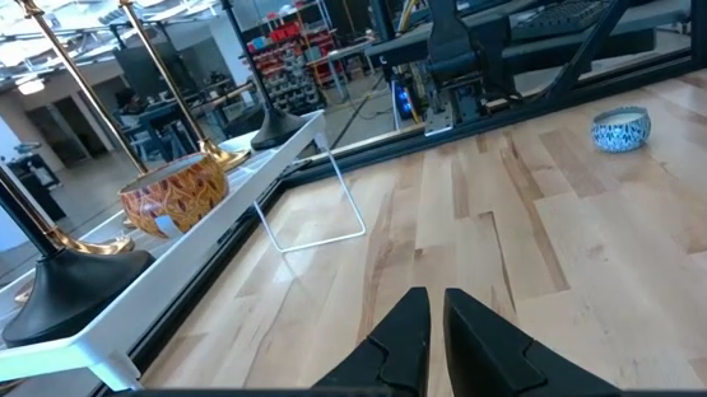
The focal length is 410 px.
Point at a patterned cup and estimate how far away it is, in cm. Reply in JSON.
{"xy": [172, 196], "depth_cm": 24.1}
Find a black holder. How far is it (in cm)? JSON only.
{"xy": [283, 122], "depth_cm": 41.2}
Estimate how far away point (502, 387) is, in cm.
6.4
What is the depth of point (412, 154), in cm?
74.7
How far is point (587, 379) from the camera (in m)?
0.062
